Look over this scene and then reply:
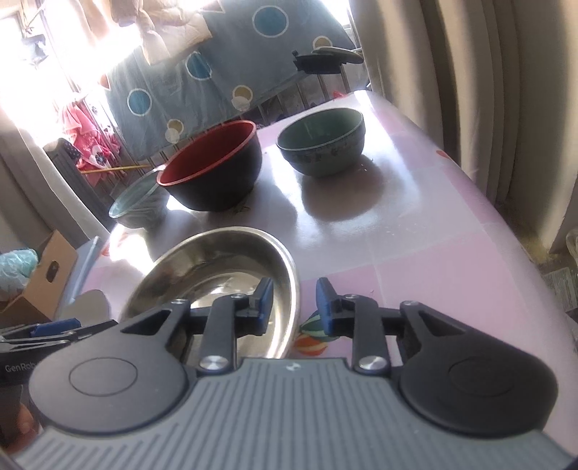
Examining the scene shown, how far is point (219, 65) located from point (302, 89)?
1.806 feet

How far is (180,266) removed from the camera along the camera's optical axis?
247 mm

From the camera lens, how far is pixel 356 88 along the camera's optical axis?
1.53 metres

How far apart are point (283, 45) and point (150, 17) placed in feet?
2.57

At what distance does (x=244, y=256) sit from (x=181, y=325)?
0.557 ft

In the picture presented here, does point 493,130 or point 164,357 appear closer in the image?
point 164,357

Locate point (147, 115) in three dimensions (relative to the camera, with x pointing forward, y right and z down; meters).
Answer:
(1.665, -1.063, -0.776)

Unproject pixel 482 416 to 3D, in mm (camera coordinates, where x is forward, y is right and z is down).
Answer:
(33, 36, 37)

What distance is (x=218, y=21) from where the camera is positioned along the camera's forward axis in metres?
1.25

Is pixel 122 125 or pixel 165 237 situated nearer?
pixel 165 237

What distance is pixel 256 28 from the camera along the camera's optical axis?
4.238ft

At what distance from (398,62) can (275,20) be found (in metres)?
1.11

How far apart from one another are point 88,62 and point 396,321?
242.0 centimetres

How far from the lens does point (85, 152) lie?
174.0 centimetres

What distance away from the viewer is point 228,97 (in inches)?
62.81

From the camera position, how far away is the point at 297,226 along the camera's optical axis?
11.72 inches

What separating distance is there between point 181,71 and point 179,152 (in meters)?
1.49

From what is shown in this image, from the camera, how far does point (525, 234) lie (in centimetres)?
61.9

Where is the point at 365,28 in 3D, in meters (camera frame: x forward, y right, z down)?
(0.526, 0.175, -0.475)

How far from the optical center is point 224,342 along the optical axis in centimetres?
6.5

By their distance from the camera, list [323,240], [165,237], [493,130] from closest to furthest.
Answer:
[323,240], [165,237], [493,130]

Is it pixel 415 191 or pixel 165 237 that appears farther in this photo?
pixel 165 237

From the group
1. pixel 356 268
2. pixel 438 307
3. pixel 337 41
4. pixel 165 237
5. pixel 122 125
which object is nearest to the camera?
pixel 438 307
